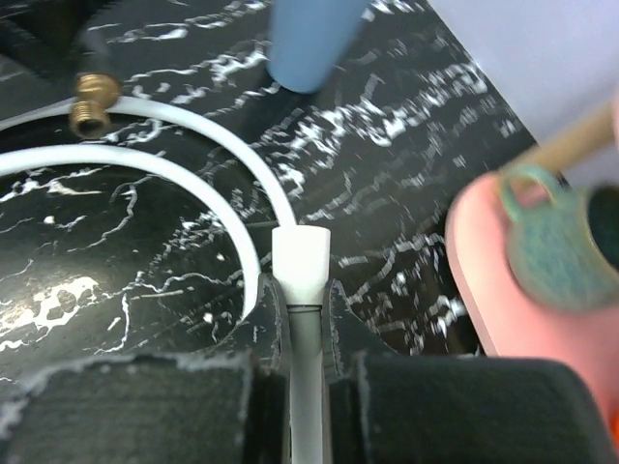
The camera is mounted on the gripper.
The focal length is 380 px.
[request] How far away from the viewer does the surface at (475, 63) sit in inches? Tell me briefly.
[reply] Roughly 19.2 in from the viewpoint.
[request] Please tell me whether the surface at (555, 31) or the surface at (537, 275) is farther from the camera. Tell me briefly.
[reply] Farther: the surface at (555, 31)
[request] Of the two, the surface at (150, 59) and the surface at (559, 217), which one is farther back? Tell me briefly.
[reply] The surface at (150, 59) is further.
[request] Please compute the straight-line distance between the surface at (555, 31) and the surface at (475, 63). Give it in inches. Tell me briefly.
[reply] About 3.8 in apart.
